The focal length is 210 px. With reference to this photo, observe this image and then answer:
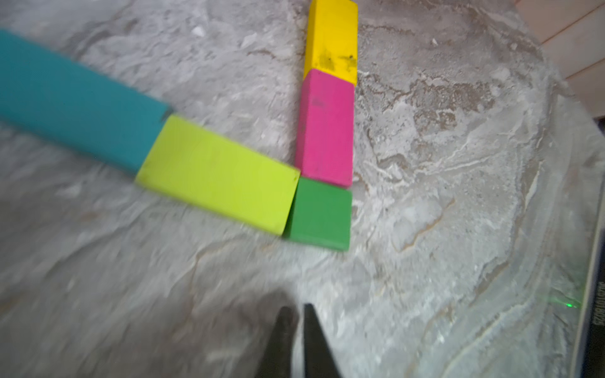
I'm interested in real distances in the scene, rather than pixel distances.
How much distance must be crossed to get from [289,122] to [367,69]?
3.03 inches

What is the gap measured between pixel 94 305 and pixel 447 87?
25.7 cm

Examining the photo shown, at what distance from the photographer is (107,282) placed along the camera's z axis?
8.0 centimetres

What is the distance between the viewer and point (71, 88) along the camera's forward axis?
0.249 feet

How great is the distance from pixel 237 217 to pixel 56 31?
108 millimetres

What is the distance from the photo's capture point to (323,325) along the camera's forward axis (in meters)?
0.079

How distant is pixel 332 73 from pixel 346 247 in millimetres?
89

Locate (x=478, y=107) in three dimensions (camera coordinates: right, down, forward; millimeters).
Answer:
(161, -72, 188)

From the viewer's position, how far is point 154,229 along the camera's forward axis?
0.088 meters

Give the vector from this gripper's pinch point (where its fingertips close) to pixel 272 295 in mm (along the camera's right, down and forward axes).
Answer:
(-12, -6, 3)

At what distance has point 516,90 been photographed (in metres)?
0.218

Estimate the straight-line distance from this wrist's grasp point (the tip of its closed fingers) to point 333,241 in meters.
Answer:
0.034

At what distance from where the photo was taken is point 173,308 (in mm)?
85

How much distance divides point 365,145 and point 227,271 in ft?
0.346

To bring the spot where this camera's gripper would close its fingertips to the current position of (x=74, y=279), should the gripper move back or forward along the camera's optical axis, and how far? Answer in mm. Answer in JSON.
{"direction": "back", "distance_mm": 18}

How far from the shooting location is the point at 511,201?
177 mm

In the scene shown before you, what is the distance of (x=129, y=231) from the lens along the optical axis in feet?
0.280

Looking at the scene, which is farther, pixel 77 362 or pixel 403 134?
pixel 403 134

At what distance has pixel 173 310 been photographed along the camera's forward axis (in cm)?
8.5

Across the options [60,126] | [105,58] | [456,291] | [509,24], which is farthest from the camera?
[509,24]

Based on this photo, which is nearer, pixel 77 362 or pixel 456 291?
pixel 77 362

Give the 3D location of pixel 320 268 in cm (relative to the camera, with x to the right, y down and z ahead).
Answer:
(1.2, 3.6, 10.9)

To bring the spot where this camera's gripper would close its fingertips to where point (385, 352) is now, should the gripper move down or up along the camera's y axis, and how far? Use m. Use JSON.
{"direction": "down", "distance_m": 0.028}

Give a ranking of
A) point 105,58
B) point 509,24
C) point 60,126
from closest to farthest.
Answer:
point 60,126, point 105,58, point 509,24

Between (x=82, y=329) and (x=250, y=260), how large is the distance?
61 mm

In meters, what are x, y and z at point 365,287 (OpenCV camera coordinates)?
(0.037, 0.048, 0.115)

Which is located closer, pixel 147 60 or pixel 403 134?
pixel 147 60
